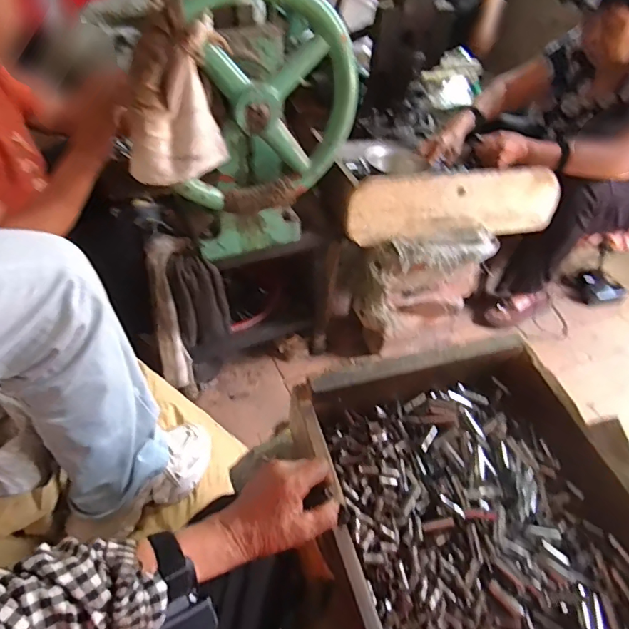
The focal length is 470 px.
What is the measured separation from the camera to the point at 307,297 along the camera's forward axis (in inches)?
47.19

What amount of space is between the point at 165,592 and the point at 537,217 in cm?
103.8

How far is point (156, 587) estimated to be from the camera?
386 millimetres

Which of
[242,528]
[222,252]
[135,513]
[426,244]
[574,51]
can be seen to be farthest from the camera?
[574,51]

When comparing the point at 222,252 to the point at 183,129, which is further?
the point at 222,252

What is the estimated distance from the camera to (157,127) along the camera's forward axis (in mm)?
666

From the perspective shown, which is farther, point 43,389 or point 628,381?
point 628,381

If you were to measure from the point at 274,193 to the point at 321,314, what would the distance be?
44.6 cm

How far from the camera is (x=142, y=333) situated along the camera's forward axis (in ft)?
3.568

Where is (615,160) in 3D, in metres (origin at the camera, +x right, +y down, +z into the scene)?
(0.734, -0.374, 1.141)

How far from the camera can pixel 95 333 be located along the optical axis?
0.510 meters

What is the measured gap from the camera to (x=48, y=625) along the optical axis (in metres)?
0.342

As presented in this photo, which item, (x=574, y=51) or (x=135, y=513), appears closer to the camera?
(x=135, y=513)

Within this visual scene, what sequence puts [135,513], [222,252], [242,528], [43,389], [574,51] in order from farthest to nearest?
1. [574,51]
2. [222,252]
3. [135,513]
4. [43,389]
5. [242,528]

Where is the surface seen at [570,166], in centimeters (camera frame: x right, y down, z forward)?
(65.3, -37.8, 119.7)

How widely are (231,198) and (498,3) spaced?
2200mm

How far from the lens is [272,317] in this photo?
47.24 inches

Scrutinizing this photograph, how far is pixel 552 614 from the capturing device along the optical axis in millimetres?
491

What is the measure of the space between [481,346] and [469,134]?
81.9 cm

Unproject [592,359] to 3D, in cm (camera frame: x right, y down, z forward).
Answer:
(78.7, 12.8, 132.4)

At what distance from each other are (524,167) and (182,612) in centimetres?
104.4

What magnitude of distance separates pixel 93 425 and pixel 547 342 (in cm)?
127.7

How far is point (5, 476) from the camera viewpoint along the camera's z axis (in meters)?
0.568
